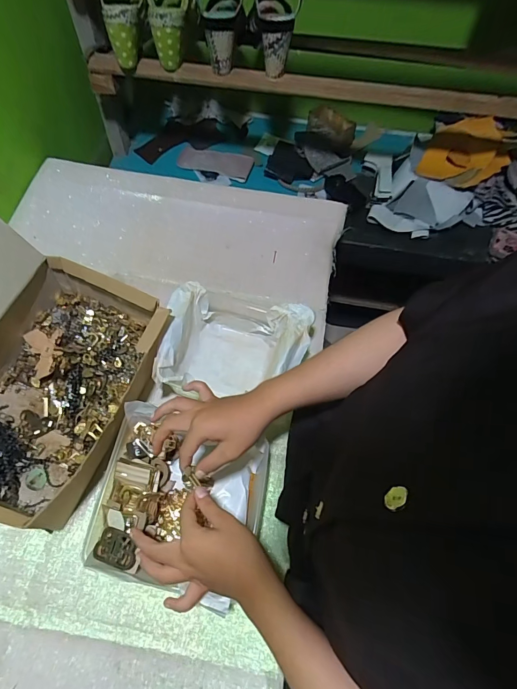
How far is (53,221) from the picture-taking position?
67.2cm

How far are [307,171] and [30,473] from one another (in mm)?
891

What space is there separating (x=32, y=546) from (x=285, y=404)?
38.0 centimetres

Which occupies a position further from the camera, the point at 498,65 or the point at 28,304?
the point at 498,65

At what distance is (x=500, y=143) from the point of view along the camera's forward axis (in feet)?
2.950

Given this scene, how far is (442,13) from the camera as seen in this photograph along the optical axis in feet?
2.598

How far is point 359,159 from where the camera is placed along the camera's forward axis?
988 millimetres

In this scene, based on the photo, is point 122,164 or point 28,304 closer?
point 28,304

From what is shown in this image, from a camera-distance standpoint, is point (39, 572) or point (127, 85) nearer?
point (39, 572)

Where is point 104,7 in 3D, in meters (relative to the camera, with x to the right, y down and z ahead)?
(-0.258, -0.546, 0.630)

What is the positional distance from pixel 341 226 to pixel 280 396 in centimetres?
44.6

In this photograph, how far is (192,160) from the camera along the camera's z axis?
0.954 meters

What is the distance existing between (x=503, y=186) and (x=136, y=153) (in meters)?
0.871

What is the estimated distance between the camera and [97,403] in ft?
1.671

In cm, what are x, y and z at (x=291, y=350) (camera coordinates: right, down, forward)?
(4.2, 1.1, 52.4)

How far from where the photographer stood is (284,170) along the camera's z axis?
0.967 m

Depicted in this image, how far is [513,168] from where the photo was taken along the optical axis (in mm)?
905

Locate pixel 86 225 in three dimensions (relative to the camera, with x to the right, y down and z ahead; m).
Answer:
(-0.327, -0.220, 0.689)

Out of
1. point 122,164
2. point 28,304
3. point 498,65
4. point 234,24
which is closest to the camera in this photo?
point 28,304

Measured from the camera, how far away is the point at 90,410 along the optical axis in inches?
19.94

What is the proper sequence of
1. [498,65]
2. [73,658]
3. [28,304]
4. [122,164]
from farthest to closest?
[122,164] > [498,65] > [28,304] > [73,658]

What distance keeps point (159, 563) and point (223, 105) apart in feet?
3.691

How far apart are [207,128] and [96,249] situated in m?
0.572
